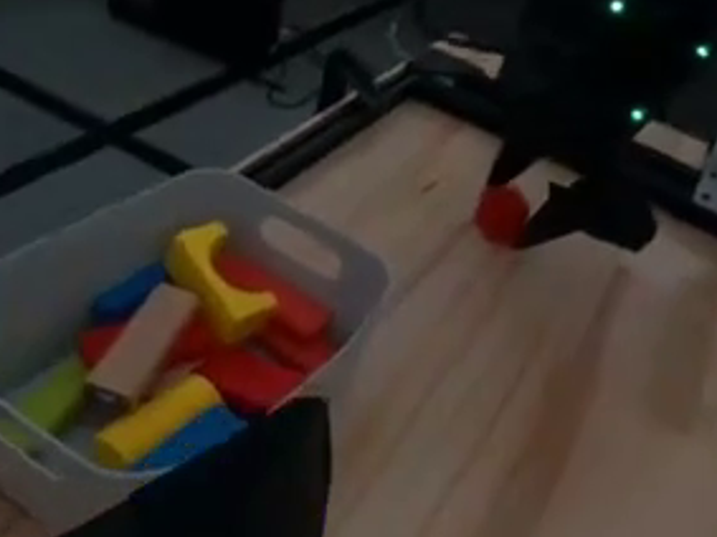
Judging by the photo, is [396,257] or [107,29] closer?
[396,257]

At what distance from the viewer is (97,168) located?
208.6 centimetres

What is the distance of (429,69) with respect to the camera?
31.98 inches

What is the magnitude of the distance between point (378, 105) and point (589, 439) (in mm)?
378

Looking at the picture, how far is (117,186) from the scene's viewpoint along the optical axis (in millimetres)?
2043

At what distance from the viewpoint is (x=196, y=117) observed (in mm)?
2362

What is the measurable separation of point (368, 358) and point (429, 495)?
10.5cm

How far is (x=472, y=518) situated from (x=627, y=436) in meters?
0.129

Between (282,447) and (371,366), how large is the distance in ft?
1.375

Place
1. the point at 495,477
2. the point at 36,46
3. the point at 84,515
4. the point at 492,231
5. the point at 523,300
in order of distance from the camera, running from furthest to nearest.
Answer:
the point at 36,46
the point at 492,231
the point at 523,300
the point at 495,477
the point at 84,515

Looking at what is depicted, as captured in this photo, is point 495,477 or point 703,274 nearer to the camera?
point 495,477

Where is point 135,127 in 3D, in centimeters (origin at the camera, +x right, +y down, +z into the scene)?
(-57.1, -36.5, 225.8)

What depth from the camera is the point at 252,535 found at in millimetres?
79

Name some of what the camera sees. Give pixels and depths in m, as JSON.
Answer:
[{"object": "light bin", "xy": [153, 343], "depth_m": 0.426}]

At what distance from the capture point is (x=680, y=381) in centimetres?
54.4

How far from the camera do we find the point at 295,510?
0.090m

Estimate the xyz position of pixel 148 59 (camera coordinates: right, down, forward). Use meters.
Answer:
(-0.613, -0.620, 2.573)

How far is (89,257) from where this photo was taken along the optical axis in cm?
44.6
